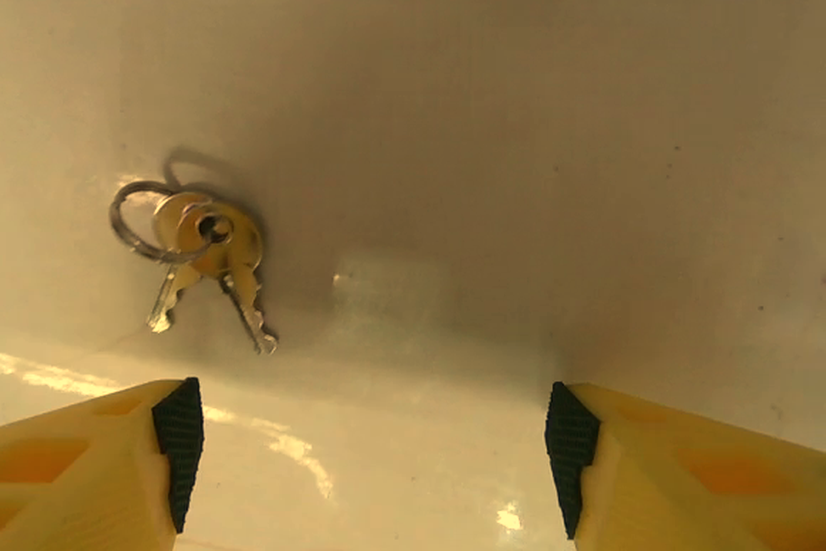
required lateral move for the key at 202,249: Left
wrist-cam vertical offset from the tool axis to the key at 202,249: Up 0.025 m
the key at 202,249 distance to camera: 0.093 m
